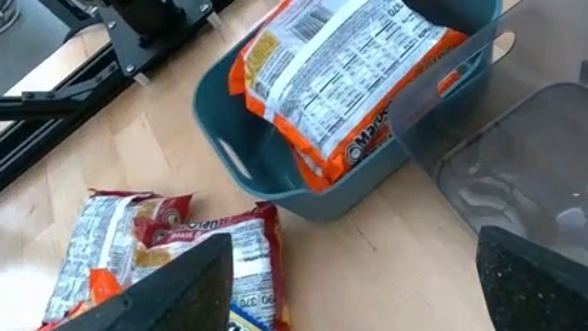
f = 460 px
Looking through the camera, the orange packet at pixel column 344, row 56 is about 0.304 m away.
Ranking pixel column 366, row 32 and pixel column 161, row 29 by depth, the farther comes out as pixel column 161, row 29.
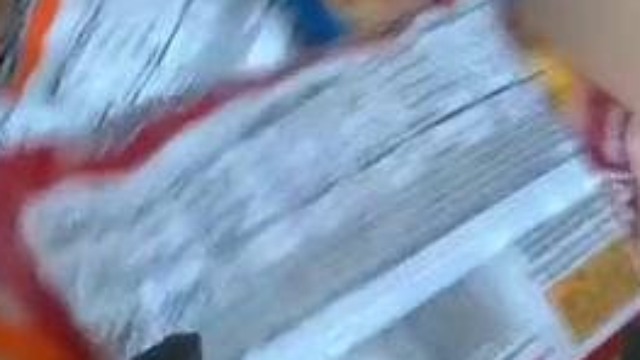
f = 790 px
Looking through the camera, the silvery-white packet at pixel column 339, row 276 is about 0.153 m away.
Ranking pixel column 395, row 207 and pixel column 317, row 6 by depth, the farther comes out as pixel column 317, row 6.
